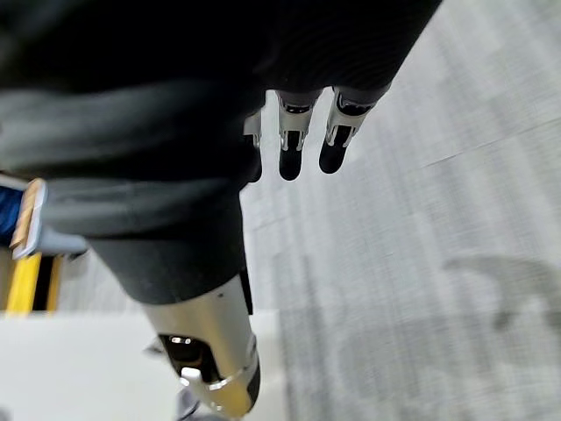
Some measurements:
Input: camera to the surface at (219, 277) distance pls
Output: ~6.5 cm
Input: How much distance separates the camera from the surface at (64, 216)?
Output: ~5.2 cm
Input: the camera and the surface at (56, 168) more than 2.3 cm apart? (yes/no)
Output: yes
